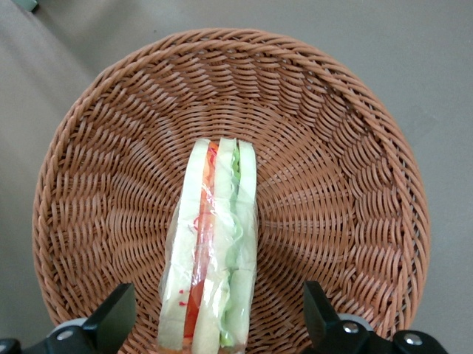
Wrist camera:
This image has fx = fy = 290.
Before approaching the basket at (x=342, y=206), the arm must first move 0.098 m to the right and 0.020 m up.
The gripper's remaining advance to be level with the basket is 0.075 m.
